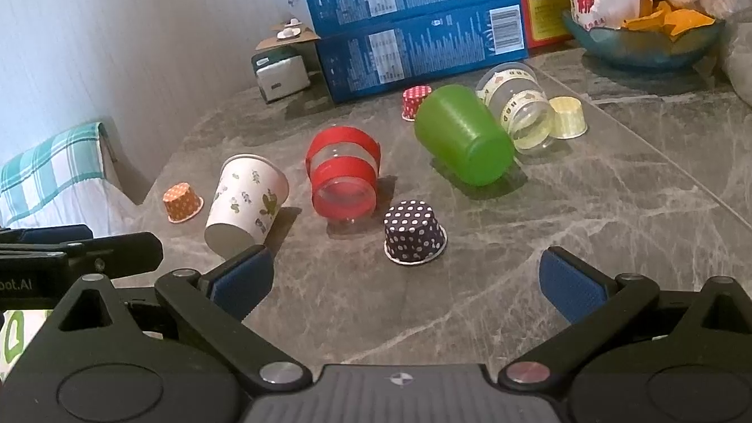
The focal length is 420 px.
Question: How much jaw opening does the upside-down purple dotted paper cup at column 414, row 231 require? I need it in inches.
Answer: Approximately 1.9 in.

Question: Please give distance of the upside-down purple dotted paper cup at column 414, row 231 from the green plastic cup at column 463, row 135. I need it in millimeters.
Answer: It comes to 100 mm.

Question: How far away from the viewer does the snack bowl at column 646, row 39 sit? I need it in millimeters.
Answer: Its depth is about 426 mm.

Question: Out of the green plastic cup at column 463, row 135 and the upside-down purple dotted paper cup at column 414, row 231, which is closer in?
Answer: The upside-down purple dotted paper cup is closer to the camera.

